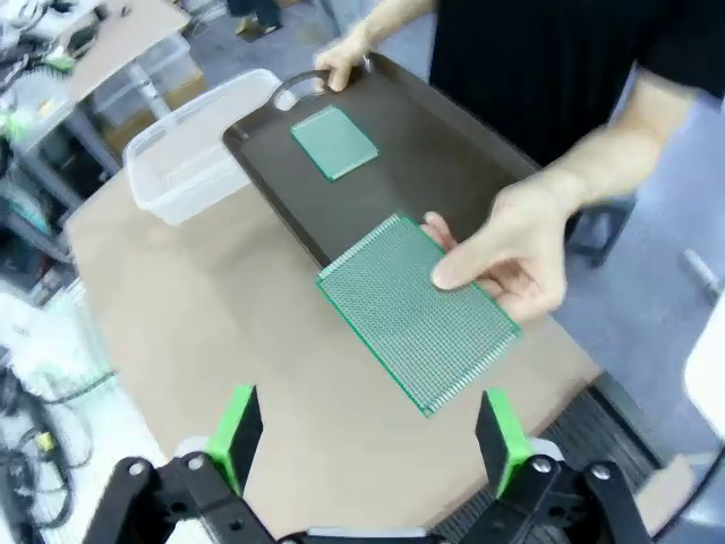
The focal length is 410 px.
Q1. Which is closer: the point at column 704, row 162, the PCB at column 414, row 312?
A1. The PCB at column 414, row 312

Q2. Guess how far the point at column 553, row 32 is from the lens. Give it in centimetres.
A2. About 37.3 cm

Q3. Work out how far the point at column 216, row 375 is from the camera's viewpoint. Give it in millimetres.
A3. About 587 mm

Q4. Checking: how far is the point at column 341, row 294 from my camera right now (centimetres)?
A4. About 29.9 cm

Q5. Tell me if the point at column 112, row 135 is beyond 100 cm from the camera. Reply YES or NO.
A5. YES

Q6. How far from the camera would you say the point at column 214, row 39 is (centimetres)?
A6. About 242.7 cm

